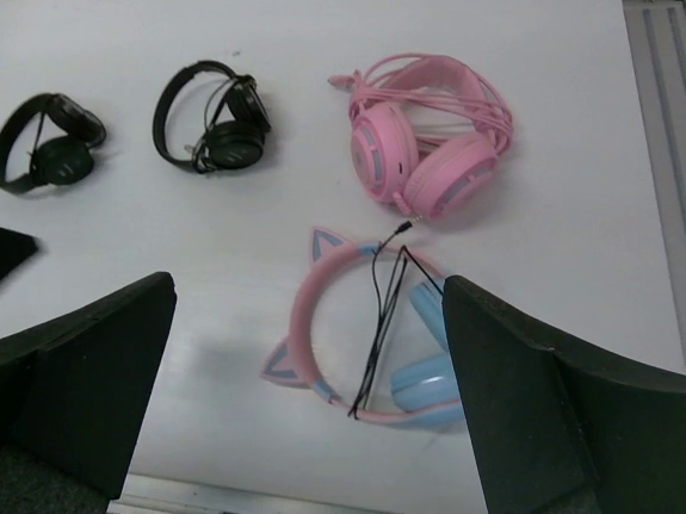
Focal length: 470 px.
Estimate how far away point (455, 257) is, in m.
0.51
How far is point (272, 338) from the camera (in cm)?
50.9
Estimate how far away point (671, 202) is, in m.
0.51
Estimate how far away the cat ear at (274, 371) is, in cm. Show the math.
Physical size ≈ 3.7 cm
Edges: (261, 377), (293, 363)
Size in the image = √((293 − 261)² + (377 − 363)²) = 35 px
Distance = focal length × physical size / size in the image = 470 × 3.7 / 35 = 49.7 cm
